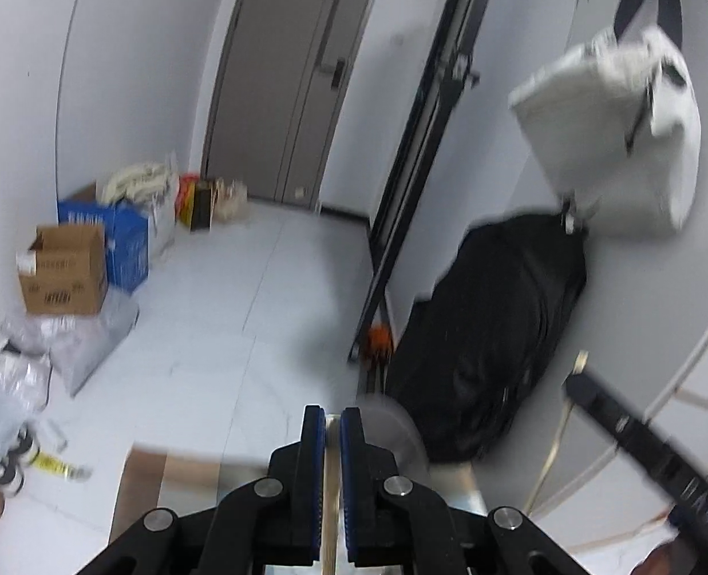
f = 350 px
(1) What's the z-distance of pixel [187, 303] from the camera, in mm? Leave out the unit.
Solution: 1219
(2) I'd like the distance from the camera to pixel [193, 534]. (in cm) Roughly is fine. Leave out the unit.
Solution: 6
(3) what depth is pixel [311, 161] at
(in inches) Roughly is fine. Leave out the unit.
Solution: 91
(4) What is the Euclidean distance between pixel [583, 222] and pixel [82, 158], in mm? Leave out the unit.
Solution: 1455
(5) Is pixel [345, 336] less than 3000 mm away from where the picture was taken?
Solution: Yep
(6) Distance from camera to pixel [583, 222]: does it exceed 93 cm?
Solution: Nope
